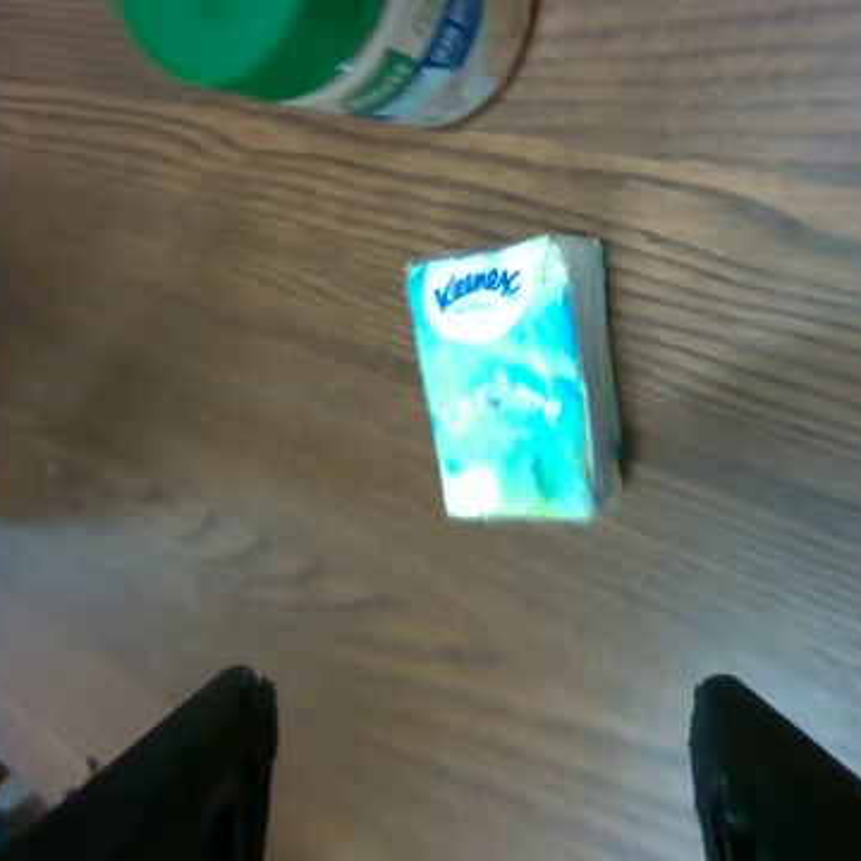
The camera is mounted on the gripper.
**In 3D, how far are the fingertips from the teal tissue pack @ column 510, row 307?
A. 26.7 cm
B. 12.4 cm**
B

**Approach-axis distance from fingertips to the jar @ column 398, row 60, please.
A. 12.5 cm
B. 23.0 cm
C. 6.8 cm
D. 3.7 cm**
A

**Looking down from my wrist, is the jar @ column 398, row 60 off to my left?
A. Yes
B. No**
A

